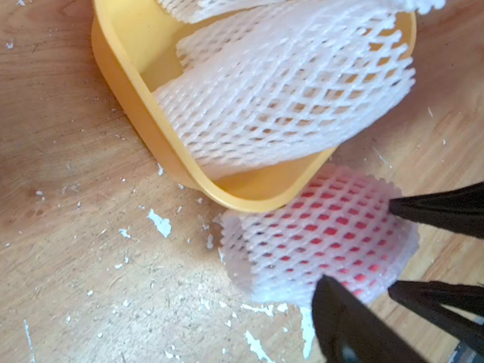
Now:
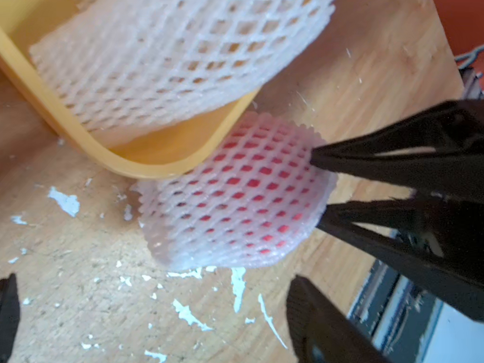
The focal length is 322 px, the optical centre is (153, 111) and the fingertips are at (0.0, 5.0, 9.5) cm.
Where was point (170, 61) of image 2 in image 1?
[265, 116]
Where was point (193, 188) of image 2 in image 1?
[274, 230]
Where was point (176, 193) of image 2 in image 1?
[258, 233]
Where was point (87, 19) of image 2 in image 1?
[196, 77]
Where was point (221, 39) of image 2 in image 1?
[311, 102]
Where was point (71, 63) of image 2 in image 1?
[181, 110]
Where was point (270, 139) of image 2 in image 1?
[346, 191]
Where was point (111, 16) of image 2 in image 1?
[217, 76]
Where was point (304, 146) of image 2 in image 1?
[381, 198]
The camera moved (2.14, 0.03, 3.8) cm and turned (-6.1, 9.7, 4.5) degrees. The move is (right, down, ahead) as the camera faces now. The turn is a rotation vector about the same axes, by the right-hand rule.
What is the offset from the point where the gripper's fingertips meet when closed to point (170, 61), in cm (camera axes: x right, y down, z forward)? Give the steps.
Same point in image 1: (265, 116)
Lens distortion: small
Without the rotation = (265, 116) rotated by (6.1, -9.7, -4.5) degrees = (206, 76)
Shift in x = 206 - 170 = 36 px
Pixels from centre = 206 - 153 = 53 px
Depth = (focal length * move right - pixels from centre * move ahead) / shift = (322 * 2.14 - 53 * 3.8) / 36 = (689.08 - 201.4) / 36 = 487.68 / 36 = 13.5 cm
Right of the camera = (x - centre x) * depth / focal length = (170 - 153) * 13.5 / 322 = 0.7 cm
Down from the camera = (y - centre y) * depth / focal length = (61 - 111) * 13.5 / 322 = -2.1 cm
From the fingertips = (right, down, depth) - fingertips = (0.7, -2.1, 13.5) - (0.0, 5.0, 9.5) = (0.7, -7.1, 4.0) cm
Between the fingers? no
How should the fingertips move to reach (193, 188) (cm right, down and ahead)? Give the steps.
Same point in image 1: (274, 230)
Lens distortion: small
Without the rotation = (274, 230) rotated by (6.1, -9.7, -4.5) degrees = (219, 181)
Shift in x = 219 - 193 = 26 px
Pixels from centre = 219 - 153 = 66 px
Depth = (focal length * move right - pixels from centre * move ahead) / shift = (322 * 2.14 - 66 * 3.8) / 26 = (689.08 - 250.8) / 26 = 438.28 / 26 = 16.9 cm
Right of the camera ~ 2.1 cm
Down from the camera ~ 3.8 cm
From the fingertips = (right, down, depth) - fingertips = (2.1, 3.8, 16.9) - (0.0, 5.0, 9.5) = (2.1, -1.2, 7.4) cm
Between the fingers? no
